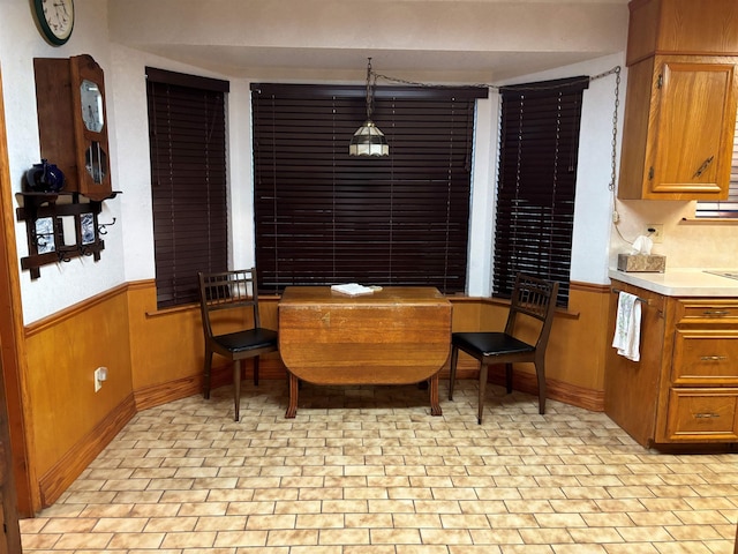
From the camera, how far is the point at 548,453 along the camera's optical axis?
289 centimetres

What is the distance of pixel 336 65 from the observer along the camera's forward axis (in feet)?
11.6

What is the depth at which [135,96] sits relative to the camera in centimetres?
316

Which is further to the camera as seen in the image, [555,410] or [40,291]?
[555,410]

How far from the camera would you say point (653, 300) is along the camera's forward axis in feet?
9.29

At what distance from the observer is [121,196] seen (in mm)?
3154

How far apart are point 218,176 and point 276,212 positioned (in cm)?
47

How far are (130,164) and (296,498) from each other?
2131 millimetres

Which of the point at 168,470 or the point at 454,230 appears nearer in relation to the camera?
the point at 168,470

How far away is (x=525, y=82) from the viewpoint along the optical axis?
3627 mm

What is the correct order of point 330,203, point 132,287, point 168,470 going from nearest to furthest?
point 168,470, point 132,287, point 330,203

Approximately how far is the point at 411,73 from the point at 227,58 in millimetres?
1236

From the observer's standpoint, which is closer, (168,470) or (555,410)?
(168,470)

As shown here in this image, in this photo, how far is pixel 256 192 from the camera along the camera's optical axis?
12.5ft

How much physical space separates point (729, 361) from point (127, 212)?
3451mm

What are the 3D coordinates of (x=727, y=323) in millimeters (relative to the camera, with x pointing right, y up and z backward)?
(1846, -241, -2750)

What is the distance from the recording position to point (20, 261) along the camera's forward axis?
2.18 metres

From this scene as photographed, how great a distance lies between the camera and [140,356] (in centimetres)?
334

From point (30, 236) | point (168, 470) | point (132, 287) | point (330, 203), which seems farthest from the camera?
point (330, 203)

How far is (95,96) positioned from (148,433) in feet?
6.03

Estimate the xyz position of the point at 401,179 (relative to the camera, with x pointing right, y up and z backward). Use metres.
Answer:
(0.24, 0.71, -3.86)

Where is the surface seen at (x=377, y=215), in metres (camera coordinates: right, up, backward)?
(0.06, 0.45, -3.90)

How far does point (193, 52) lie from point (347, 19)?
95 cm
